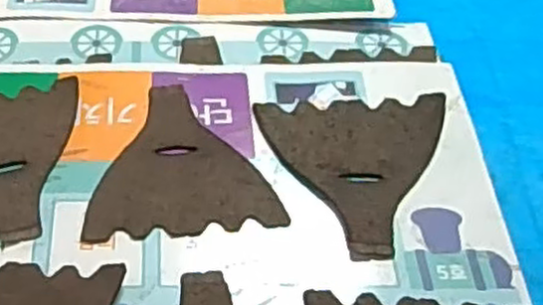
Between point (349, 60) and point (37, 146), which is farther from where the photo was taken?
point (349, 60)

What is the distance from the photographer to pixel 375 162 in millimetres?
512

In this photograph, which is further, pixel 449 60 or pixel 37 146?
pixel 449 60

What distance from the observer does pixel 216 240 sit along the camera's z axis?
0.457m

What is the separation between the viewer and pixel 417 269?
461mm

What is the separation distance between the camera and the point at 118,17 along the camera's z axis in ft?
1.939

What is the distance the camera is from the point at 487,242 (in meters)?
0.484

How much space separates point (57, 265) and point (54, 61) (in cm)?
18.8

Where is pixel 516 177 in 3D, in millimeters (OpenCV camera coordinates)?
(163, 19, 531)

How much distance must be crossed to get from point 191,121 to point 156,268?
0.126 meters

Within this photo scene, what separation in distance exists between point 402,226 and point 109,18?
0.286m

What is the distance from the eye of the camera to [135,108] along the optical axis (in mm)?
524

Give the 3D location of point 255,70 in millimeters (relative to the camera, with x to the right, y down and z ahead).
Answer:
(-14, -62, 564)

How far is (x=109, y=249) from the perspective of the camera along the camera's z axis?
445 millimetres

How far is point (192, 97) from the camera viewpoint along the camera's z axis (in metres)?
0.537

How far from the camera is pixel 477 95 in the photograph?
0.578m

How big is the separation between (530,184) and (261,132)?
0.606ft

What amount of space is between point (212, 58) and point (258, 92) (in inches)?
2.07

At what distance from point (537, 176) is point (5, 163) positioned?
1.199 ft

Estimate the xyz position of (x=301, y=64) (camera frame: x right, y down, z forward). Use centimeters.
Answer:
(2.0, -6.6, 57.3)
